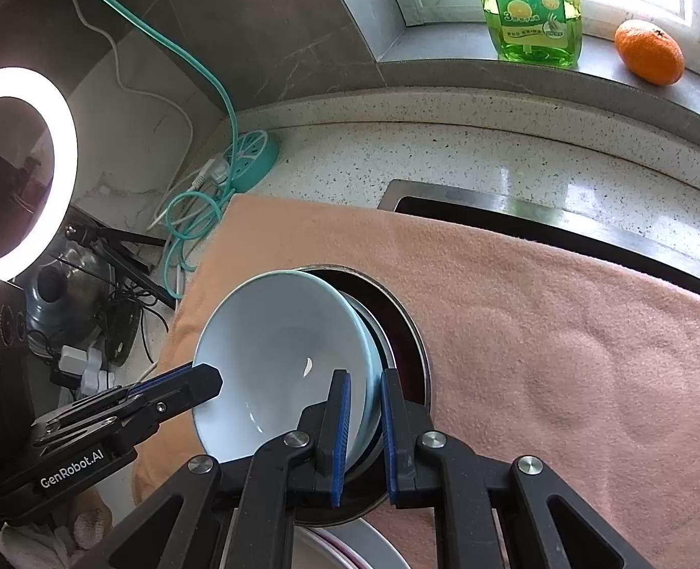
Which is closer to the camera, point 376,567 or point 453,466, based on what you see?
point 453,466

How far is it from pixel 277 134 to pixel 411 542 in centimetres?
55.0

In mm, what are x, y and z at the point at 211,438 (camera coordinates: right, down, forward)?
(-77, 83, 146)

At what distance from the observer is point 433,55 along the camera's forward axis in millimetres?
260

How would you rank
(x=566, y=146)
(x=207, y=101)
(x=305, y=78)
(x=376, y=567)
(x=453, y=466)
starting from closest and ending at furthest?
(x=453, y=466)
(x=376, y=567)
(x=566, y=146)
(x=305, y=78)
(x=207, y=101)

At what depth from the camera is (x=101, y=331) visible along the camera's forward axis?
1.615ft

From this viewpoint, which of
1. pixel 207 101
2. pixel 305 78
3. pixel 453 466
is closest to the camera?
pixel 453 466

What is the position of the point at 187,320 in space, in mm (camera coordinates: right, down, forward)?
(-187, 39, 323)

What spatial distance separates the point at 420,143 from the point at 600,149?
0.673ft

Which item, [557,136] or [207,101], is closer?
[557,136]

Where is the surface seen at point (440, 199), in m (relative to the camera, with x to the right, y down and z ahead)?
(0.086, -0.082, 0.285)

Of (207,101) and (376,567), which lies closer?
(376,567)

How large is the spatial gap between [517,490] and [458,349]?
14.3cm

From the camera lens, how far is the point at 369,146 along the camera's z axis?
36.0 cm

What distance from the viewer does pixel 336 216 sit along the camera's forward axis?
288 mm

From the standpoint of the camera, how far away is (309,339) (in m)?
0.163

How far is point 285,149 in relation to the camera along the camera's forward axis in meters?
0.438

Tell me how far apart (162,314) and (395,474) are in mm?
468

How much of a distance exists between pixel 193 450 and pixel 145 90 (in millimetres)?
540

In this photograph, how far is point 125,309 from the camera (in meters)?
0.470

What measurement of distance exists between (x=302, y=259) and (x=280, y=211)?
7.6cm

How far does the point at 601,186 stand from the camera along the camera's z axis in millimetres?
217

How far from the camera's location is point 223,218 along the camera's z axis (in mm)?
358
